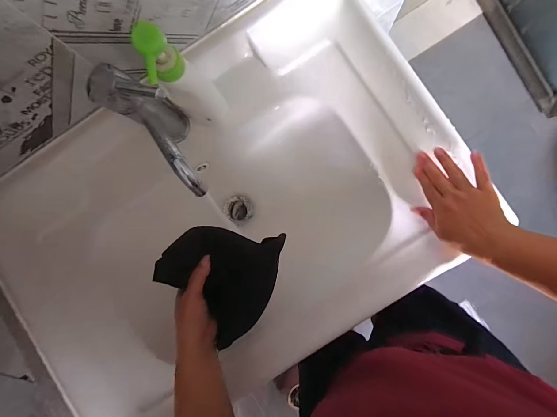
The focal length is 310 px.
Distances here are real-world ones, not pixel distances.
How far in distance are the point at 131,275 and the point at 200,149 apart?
265mm

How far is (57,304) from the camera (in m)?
0.511

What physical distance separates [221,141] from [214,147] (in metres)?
0.017

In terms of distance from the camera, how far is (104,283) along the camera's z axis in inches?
21.41

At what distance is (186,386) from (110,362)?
203 millimetres

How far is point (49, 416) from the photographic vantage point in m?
0.436

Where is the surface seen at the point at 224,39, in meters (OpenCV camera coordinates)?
(-0.081, -0.254, 0.464)

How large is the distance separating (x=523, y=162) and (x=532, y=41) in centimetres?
46.4

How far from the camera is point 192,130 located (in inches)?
19.72

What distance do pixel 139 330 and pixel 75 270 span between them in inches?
6.00

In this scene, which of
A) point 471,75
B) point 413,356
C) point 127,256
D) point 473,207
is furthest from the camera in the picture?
point 471,75

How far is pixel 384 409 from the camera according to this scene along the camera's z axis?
343mm

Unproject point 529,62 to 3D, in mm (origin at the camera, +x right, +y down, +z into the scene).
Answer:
(968, -564, 1190)

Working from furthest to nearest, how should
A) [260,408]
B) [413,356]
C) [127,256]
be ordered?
1. [127,256]
2. [260,408]
3. [413,356]

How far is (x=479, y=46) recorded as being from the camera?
1.202 metres

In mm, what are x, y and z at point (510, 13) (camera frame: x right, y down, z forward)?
(874, -737, 1162)

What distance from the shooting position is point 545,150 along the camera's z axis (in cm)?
127.1

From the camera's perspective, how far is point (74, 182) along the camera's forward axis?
1.671 feet

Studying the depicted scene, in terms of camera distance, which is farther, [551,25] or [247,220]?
[551,25]

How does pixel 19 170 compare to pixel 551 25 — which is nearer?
pixel 19 170

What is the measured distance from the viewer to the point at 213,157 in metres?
0.534

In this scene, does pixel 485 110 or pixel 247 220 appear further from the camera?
pixel 485 110

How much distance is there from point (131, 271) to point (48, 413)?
22.4cm
